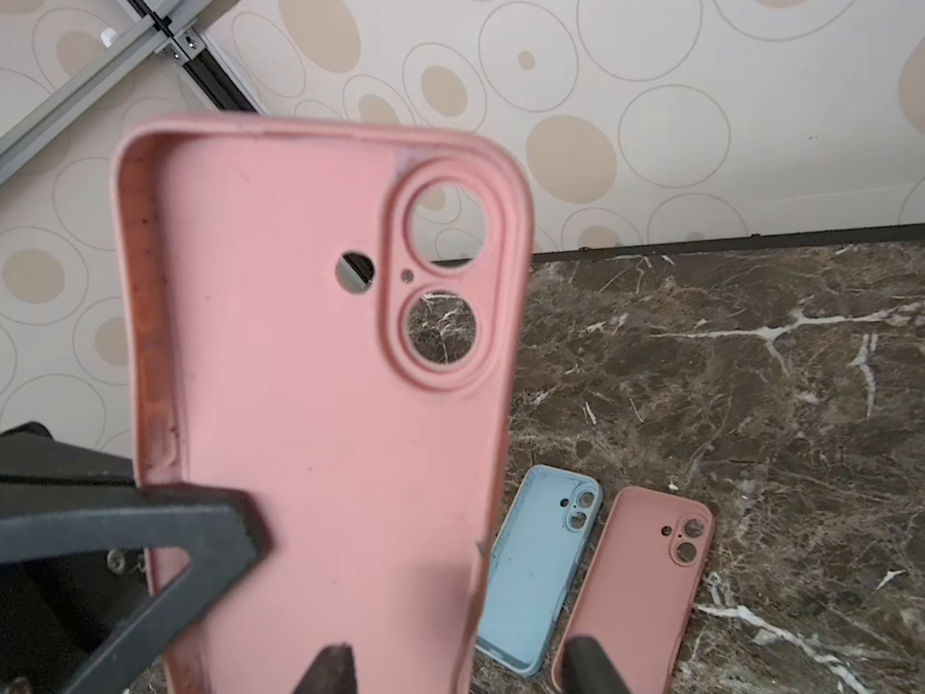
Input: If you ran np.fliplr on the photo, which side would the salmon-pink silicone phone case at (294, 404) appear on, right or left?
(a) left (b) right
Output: b
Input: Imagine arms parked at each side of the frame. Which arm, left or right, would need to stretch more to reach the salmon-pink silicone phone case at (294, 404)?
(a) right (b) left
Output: a
